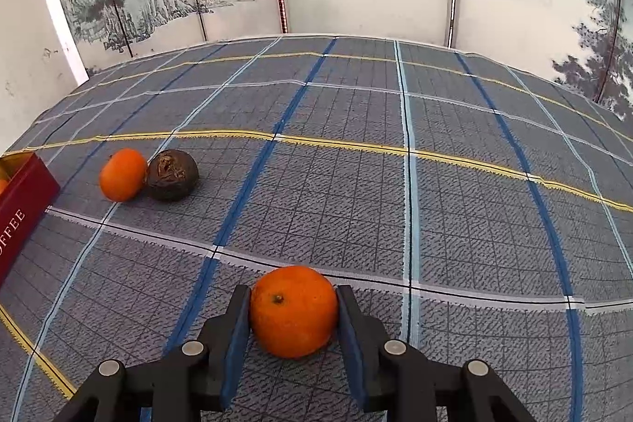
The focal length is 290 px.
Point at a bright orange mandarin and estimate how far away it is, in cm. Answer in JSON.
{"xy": [294, 311], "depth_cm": 9.8}
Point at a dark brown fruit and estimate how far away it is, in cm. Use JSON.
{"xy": [172, 174], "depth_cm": 17.0}
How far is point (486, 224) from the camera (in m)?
0.14
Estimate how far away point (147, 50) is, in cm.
109.9
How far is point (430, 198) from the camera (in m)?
0.16
